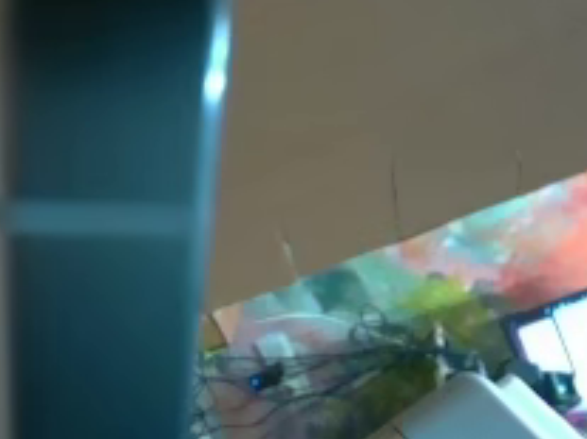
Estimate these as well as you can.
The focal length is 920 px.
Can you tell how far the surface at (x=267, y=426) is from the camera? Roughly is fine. 280 centimeters or so.
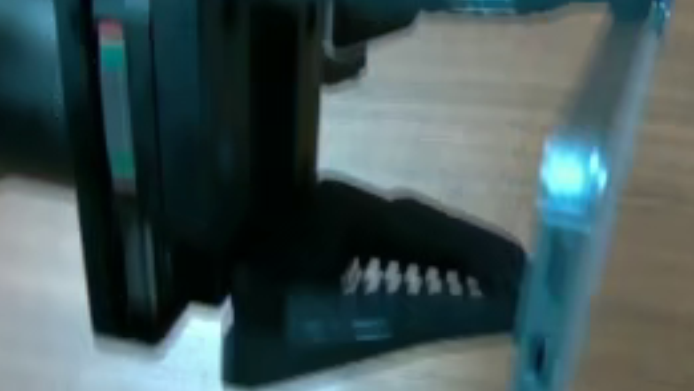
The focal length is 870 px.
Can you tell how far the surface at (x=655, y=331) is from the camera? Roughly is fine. 38 centimeters or so.
